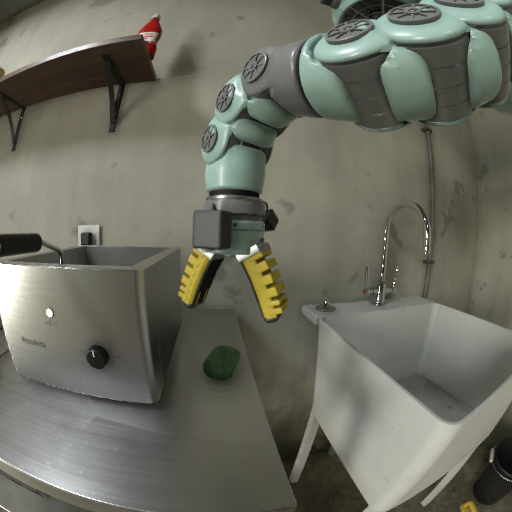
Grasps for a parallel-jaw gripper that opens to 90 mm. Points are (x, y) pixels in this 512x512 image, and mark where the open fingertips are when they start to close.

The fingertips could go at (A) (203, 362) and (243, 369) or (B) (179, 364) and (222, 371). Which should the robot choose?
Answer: A

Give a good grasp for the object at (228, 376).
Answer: [[201, 363], [245, 368]]

